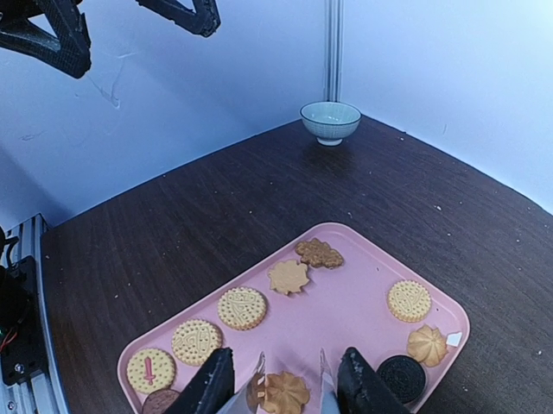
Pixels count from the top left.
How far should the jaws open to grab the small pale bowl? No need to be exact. 4 inches
